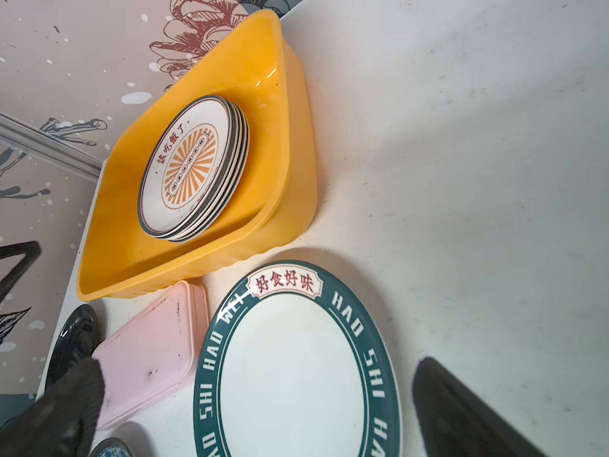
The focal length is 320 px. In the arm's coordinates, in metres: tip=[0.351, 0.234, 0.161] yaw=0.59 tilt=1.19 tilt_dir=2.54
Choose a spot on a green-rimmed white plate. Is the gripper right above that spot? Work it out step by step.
Green-rimmed white plate: pixel (296, 379)
Going straight down, the gripper lands at: (424, 390)
Offset right in the picture ≈ -0.089 m
Offset up in the picture ≈ 0.009 m
Picture right, in the arm's axes = (cos(yaw), sin(yaw)) = (cos(0.59), sin(0.59)) = (0.831, 0.556)
Picture up, in the arm's axes = (-sin(yaw), cos(yaw)) = (-0.556, 0.831)
Move = offset right * picture right + offset up * picture up = -0.089 * (0.831, 0.556) + 0.009 * (-0.556, 0.831) = (-0.079, -0.042) m
Target = tip + move = (0.351, 0.234) + (-0.079, -0.042) = (0.272, 0.192) m
Length of the move = sqrt((-0.079)^2 + (-0.042)^2) = 0.089 m
Lined up (within 0.02 m)? 0.089 >= 0.02, so no
